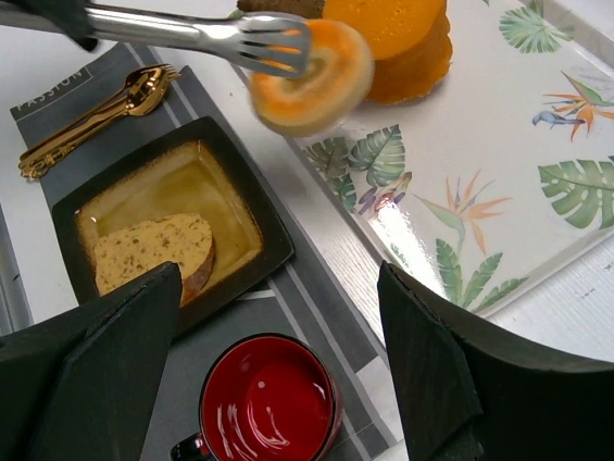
Given pixel 377,243 and pixel 391,437, the farther one from the lens is pixel 377,243.
Looking at pixel 21,194 and pixel 63,458, what sits nearer the lens is pixel 63,458.
Measured from the camera, the closer of pixel 310,88 and pixel 57,219 is pixel 310,88.
As the crow flies, pixel 438,160 to pixel 57,219 is 38.5 cm.
